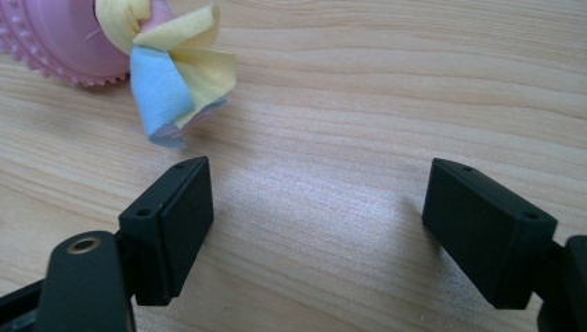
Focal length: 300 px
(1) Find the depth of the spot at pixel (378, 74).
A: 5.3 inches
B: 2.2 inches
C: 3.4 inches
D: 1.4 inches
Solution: A
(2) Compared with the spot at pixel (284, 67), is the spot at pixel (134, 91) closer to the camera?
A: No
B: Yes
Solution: B
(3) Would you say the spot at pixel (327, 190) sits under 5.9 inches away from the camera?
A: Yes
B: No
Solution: A
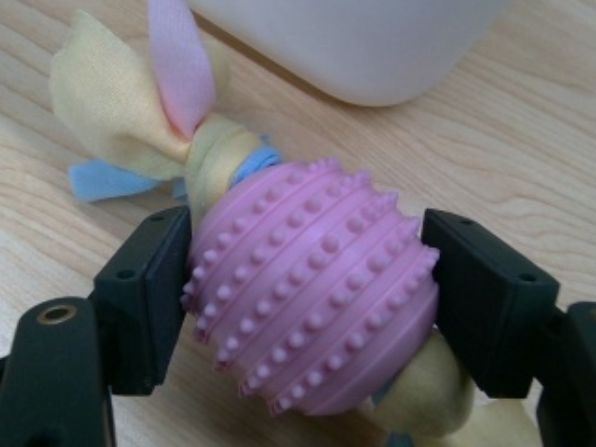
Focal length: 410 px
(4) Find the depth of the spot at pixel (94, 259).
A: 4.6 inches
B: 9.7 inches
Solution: A
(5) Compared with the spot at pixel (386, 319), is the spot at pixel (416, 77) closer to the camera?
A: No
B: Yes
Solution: A
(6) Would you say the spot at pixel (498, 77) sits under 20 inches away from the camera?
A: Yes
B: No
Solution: A
